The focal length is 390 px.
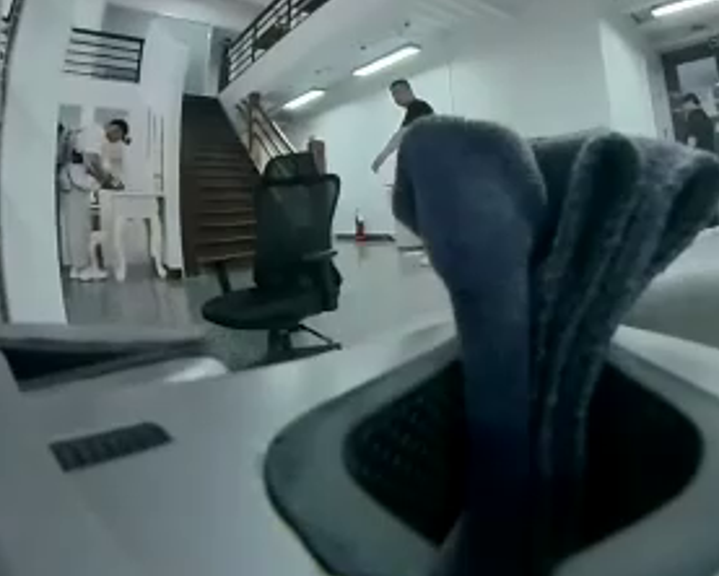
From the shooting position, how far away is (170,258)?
4.074m

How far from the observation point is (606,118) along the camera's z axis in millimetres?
2771

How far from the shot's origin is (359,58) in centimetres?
486.7

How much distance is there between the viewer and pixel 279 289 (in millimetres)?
2152

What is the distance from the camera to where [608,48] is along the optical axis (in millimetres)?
2677

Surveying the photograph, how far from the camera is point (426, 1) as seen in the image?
132.28 inches

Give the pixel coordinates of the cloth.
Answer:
(528, 232)

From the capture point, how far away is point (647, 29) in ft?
10.596
